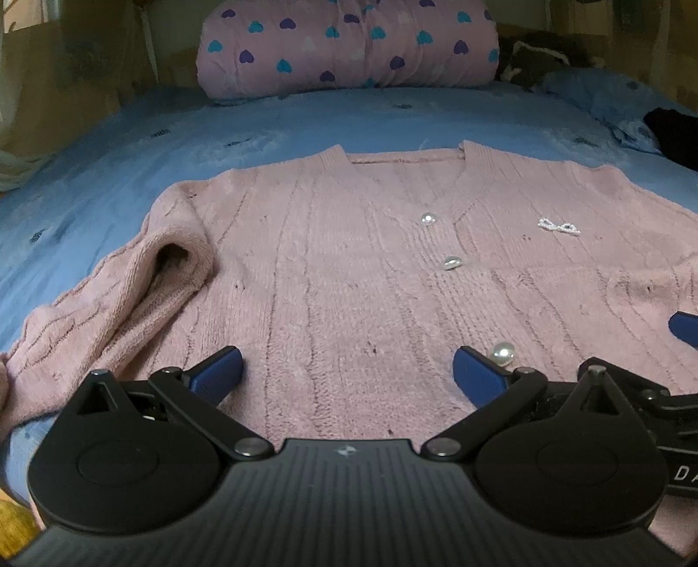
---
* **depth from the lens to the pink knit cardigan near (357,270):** 20 cm
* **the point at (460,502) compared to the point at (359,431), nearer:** The point at (460,502)
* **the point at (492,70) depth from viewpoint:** 71 cm
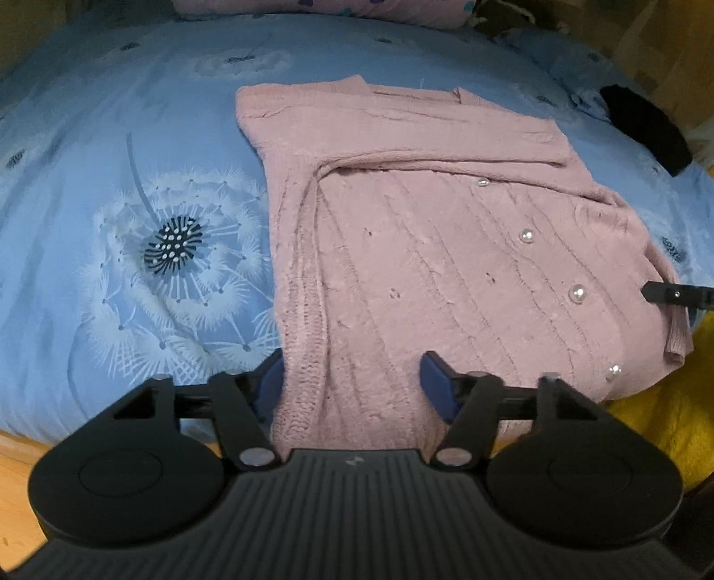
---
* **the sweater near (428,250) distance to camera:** 22 cm
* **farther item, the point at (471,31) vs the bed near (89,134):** The point at (471,31)
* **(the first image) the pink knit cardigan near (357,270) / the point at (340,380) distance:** 8 cm
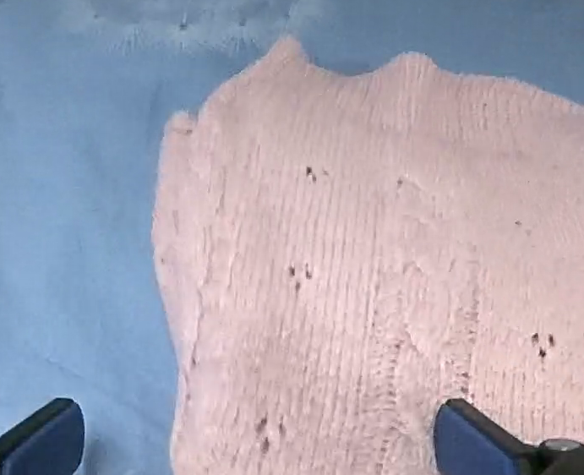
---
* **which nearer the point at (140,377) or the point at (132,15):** The point at (140,377)
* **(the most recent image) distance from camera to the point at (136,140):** 26 cm
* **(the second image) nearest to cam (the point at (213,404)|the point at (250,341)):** The point at (213,404)
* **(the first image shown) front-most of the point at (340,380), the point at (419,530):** The point at (419,530)
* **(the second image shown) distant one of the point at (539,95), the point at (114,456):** The point at (539,95)
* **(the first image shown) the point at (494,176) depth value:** 30 cm
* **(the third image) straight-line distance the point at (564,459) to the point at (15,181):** 22 cm
